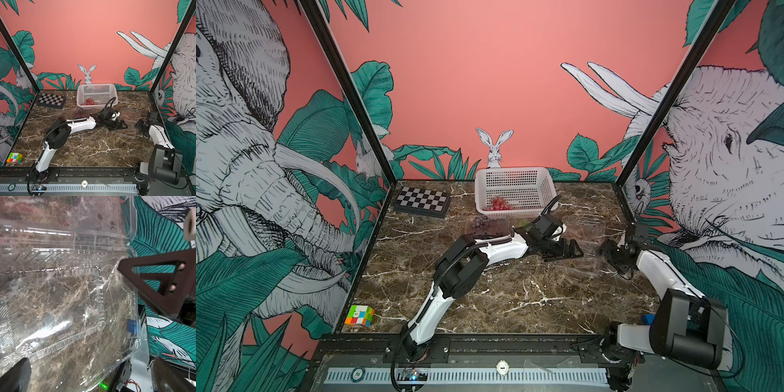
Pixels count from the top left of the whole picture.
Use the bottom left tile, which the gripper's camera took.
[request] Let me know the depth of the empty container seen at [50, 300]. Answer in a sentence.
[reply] Its depth is about 16.4cm.
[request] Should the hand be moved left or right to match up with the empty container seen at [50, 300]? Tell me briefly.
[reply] left
